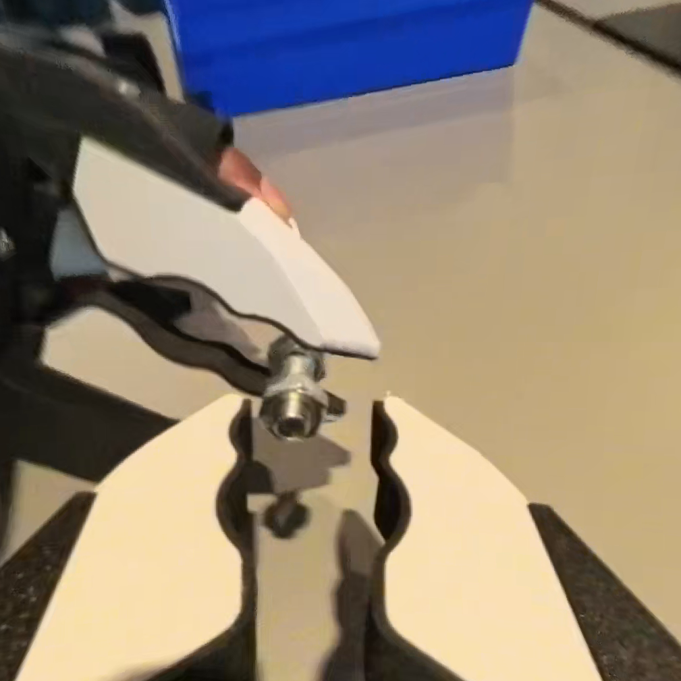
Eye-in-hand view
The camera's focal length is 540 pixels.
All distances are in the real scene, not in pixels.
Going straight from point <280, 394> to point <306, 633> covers 0.089 meters.
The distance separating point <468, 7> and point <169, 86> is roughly 0.265 meters.
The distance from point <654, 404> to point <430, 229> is 0.162 meters.
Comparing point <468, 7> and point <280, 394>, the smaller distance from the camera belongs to point <280, 394>.
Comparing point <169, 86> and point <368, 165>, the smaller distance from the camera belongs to point <368, 165>.
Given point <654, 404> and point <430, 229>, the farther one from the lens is point <430, 229>.
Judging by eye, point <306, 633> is 0.166 meters from the camera.
